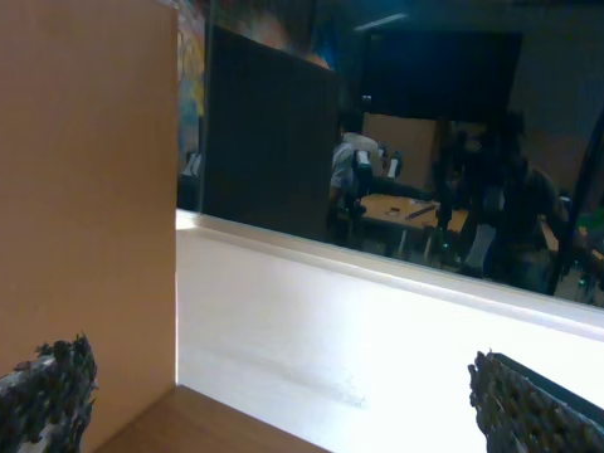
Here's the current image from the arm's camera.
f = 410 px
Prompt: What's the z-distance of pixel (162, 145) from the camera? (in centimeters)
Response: 73.1 centimeters.

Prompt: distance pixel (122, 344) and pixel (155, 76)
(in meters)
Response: 0.476 meters.

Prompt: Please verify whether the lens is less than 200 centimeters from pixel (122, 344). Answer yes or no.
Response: Yes.

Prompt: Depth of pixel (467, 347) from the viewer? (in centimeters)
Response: 63.7 centimeters.

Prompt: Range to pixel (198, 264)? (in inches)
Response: 32.3 inches.

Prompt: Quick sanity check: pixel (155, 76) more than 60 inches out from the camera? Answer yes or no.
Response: No.

